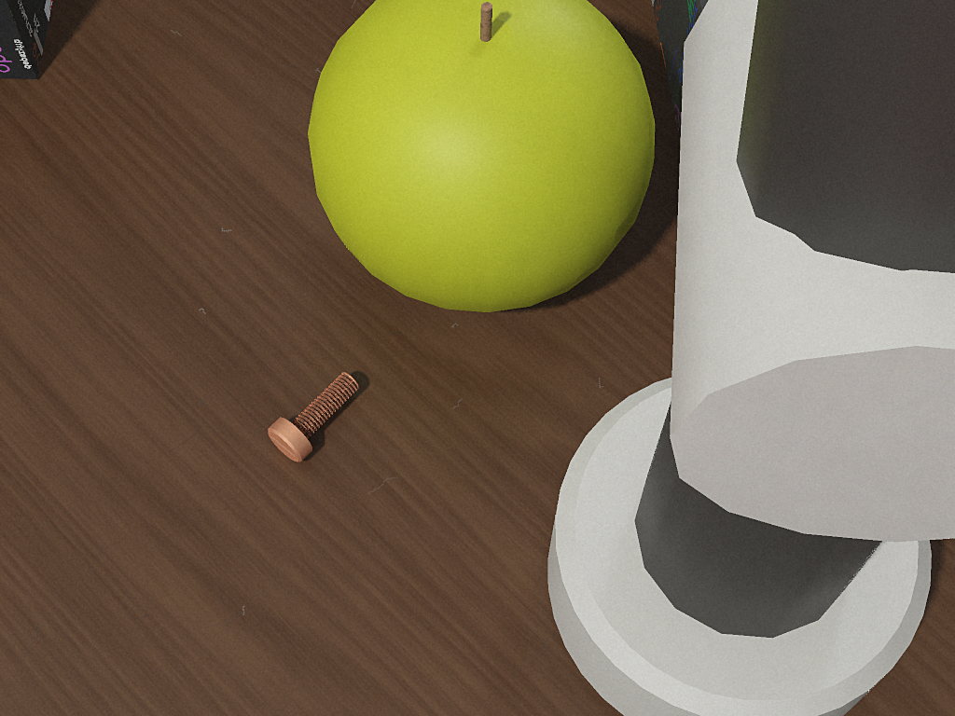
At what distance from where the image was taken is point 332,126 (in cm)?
33.1

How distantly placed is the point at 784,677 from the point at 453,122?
137 millimetres

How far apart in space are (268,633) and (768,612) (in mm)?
118

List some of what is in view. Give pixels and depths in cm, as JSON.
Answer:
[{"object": "bolt", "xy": [311, 419], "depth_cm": 35.4}]

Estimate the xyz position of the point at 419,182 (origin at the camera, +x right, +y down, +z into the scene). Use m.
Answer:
(-0.013, -0.039, 0.319)

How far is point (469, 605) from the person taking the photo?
342mm

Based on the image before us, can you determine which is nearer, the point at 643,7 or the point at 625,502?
the point at 625,502

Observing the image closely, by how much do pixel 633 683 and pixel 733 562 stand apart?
0.155ft

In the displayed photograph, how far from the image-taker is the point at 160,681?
0.332 metres

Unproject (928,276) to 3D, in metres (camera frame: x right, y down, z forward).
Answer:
(0.054, -0.010, 0.172)

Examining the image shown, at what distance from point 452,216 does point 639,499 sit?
0.245ft

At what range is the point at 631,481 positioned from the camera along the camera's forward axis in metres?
0.319

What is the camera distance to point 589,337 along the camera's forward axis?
375mm

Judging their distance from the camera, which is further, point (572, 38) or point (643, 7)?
point (643, 7)

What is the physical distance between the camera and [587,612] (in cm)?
30.7

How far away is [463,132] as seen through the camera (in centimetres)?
31.5

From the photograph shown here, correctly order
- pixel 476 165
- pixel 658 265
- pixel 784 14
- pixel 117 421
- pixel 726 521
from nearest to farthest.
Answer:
pixel 784 14 → pixel 726 521 → pixel 476 165 → pixel 117 421 → pixel 658 265

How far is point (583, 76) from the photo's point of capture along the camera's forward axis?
0.323 m
